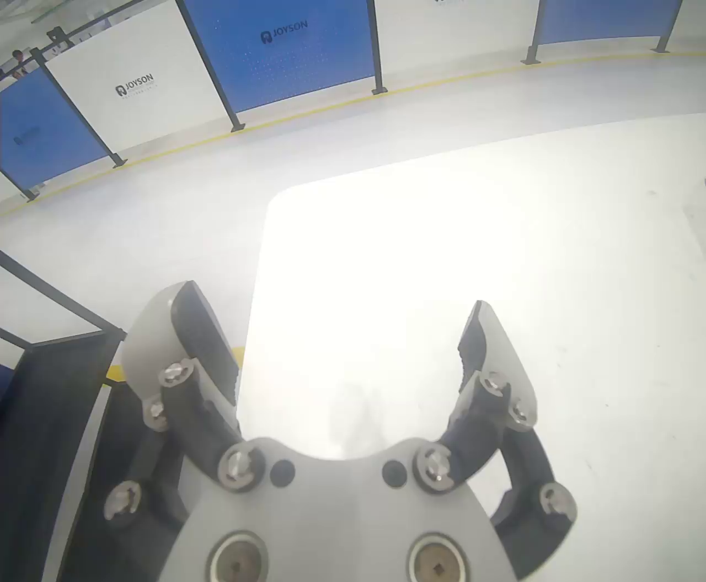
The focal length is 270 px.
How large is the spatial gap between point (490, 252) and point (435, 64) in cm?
307.7

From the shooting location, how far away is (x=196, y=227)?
182.1cm

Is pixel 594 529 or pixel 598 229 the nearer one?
pixel 594 529

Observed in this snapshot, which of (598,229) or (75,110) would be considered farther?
(75,110)

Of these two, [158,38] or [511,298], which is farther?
[158,38]

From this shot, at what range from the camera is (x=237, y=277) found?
1439 millimetres

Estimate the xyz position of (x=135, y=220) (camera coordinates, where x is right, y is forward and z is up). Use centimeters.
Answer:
(-170.7, 209.5, 58.1)

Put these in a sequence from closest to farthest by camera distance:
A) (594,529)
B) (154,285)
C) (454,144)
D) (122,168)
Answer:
(594,529), (154,285), (454,144), (122,168)

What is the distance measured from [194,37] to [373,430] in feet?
10.496

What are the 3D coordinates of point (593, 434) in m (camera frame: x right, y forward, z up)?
(0.189, 0.184, -0.109)

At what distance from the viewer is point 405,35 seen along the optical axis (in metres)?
2.208

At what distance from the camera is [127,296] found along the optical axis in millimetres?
1556

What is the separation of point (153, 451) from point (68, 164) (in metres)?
4.565

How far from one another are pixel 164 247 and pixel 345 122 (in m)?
1.812

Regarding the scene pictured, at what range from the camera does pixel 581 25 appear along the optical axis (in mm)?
2030

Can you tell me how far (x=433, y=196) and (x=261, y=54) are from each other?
281.9 centimetres

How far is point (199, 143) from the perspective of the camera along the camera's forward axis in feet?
9.180

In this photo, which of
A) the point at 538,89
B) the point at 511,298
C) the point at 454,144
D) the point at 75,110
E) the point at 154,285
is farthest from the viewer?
the point at 75,110

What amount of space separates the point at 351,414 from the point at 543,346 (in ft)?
0.598

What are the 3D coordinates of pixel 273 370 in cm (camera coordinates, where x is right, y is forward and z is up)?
(-7.2, 27.4, -8.3)

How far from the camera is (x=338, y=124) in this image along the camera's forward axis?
230.3 centimetres

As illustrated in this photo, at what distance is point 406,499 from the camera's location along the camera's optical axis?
2.21 inches

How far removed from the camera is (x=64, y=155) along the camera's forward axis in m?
2.784
